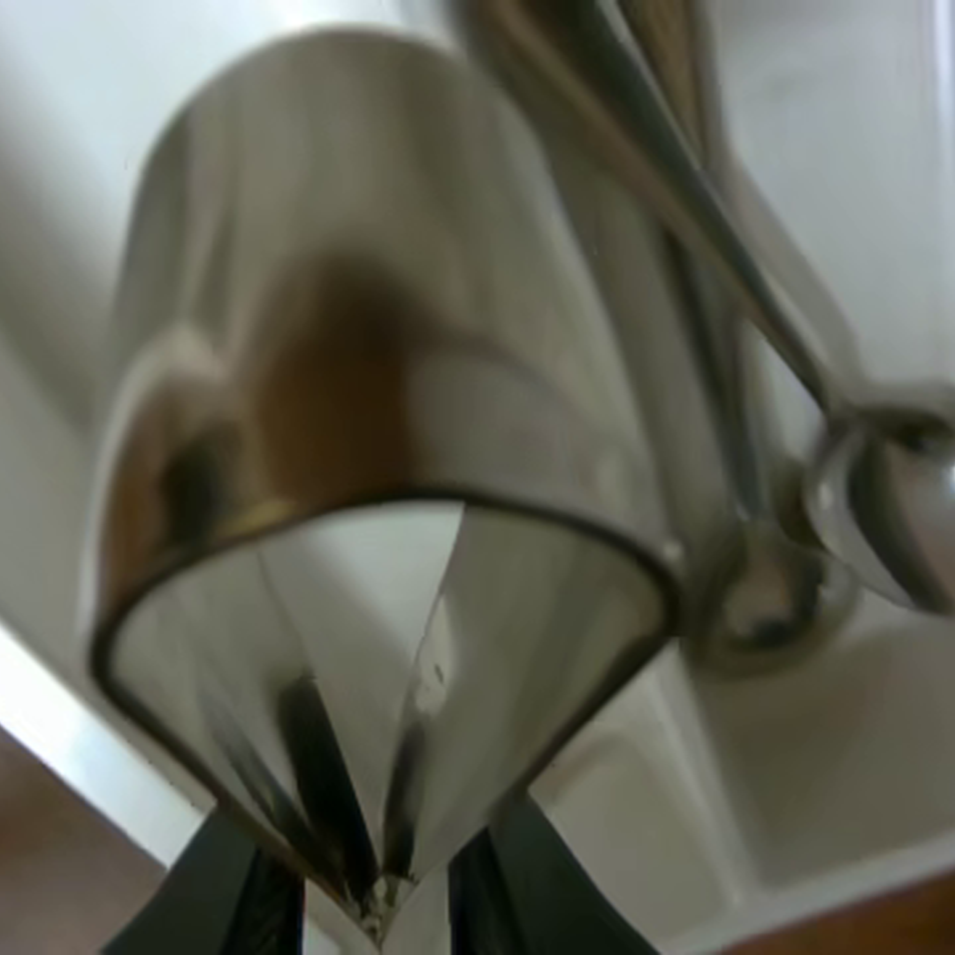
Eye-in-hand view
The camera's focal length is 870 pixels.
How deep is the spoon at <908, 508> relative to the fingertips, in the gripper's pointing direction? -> 9.8 cm
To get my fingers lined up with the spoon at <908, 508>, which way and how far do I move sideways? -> 11.7 cm to the right
